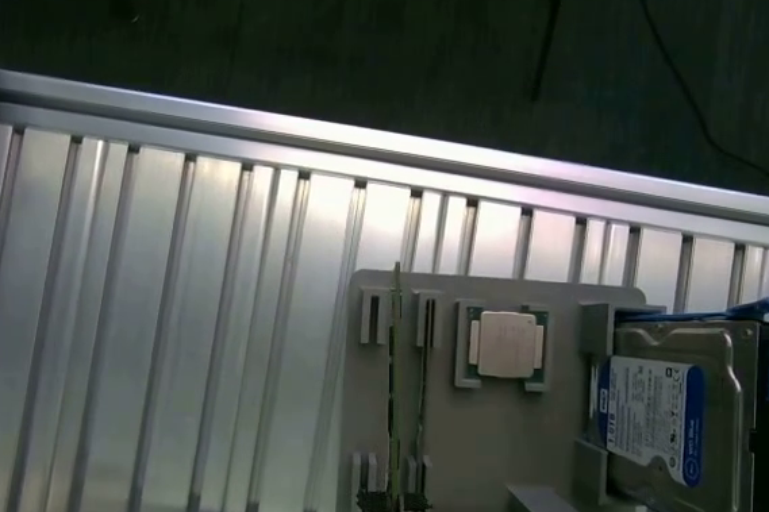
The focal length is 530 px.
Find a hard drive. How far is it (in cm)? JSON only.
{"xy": [689, 424], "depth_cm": 25.9}
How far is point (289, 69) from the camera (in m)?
1.20
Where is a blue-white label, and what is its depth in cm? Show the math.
Location: (648, 399)
Edges: (647, 464), (651, 361)
Size in the image = sqrt((651 - 647)^2 + (464 - 361)^2) = 103 px
Actual size ≈ 5.6 cm
Depth = focal length * actual size / size in the image = 530 * 5.6 / 103 = 28.8 cm
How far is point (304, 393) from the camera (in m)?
0.36
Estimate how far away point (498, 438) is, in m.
0.36
